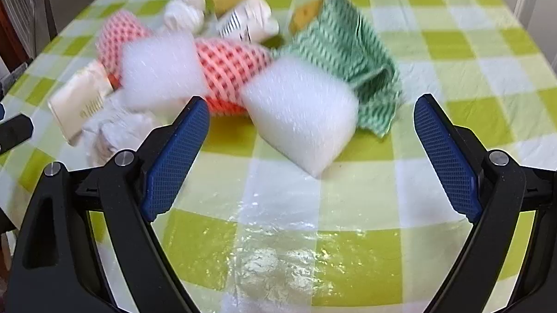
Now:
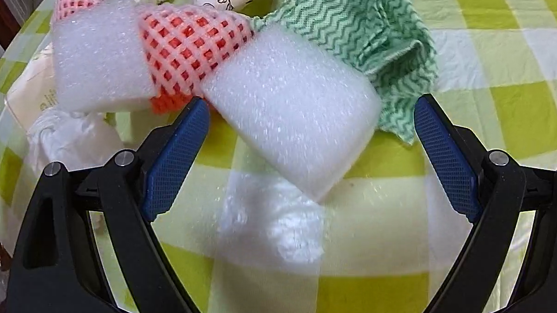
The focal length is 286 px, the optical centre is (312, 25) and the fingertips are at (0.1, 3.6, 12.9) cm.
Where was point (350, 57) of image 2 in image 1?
[339, 78]
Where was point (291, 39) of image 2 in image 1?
[299, 62]
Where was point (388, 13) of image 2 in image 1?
[366, 48]
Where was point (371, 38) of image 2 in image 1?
[354, 66]
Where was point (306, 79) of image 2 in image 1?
[310, 85]
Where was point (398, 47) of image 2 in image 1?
[372, 71]
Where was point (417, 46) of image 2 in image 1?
[385, 70]
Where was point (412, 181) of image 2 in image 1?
[384, 163]
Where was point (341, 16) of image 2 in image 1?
[333, 51]
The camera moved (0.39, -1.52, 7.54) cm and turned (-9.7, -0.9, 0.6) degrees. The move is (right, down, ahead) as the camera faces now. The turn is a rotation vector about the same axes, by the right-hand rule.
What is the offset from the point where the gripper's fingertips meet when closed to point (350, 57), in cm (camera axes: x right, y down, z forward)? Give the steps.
In image 1: (339, 78)
Lens distortion: small
Corrected for the turn = (339, 78) rotated by (9.7, 0.9, -0.6) degrees = (343, 29)
Disparity in y = 29 - 57 = -28 px
Pixels from centre = 29 - 25 = 4 px
Depth = (focal length × move down - pixels from centre × move ahead) / disparity = (286 × (-1.52) - 4 × 7.54) / (-28) = (-434.72 - 30.16) / (-28) = -464.88 / (-28) = 16.6 cm
Right of the camera = (x - centre x) × depth / focal length = (350 - 312) × 16.6 / 286 = 2.2 cm
Down from the camera = (y - centre y) × depth / focal length = (57 - 25) × 16.6 / 286 = 1.9 cm
From the fingertips = (right, down, depth) - fingertips = (2.2, 1.9, 16.6) - (0.1, 3.6, 12.9) = (2.1, -1.7, 3.7) cm
Between the fingers? no
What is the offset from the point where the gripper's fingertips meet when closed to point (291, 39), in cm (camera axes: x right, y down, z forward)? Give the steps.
In image 1: (299, 62)
Lens distortion: small
Corrected for the turn = (299, 62) rotated by (9.7, 0.9, -0.6) degrees = (304, 13)
Disparity in y = 13 - 39 = -26 px
Pixels from centre = 13 - 25 = -12 px
Depth = (focal length × move down - pixels from centre × move ahead) / disparity = (286 × (-1.52) - (-12) × 7.54) / (-26) = (-434.72 - (-90.48)) / (-26) = -344.24 / (-26) = 13.2 cm
Right of the camera = (x - centre x) × depth / focal length = (291 - 312) × 13.2 / 286 = -1.0 cm
Down from the camera = (y - centre y) × depth / focal length = (39 - 25) × 13.2 / 286 = 0.6 cm
From the fingertips = (right, down, depth) - fingertips = (-1.0, 0.6, 13.2) - (0.1, 3.6, 12.9) = (-1.1, -3.0, 0.3) cm
Between the fingers? no
